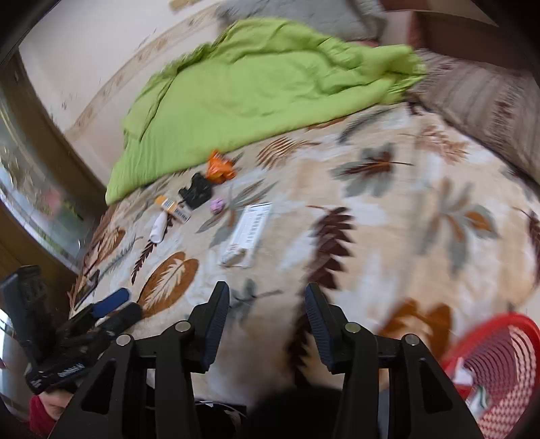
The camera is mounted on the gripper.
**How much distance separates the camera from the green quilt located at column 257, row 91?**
That's 534 mm.

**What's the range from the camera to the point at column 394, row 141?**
Approximately 328 mm.

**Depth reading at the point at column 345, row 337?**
I'd estimate 72 mm.

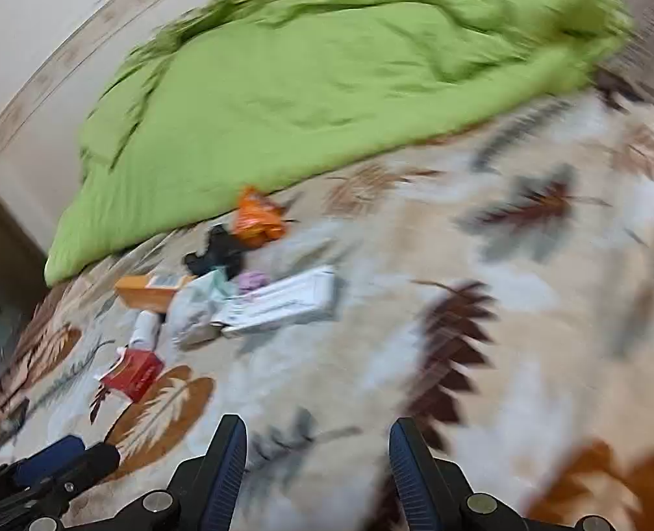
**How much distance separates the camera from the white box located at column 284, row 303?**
That's 362 mm.

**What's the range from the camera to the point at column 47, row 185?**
Approximately 1109 mm.

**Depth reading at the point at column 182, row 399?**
I'd estimate 335 mm.

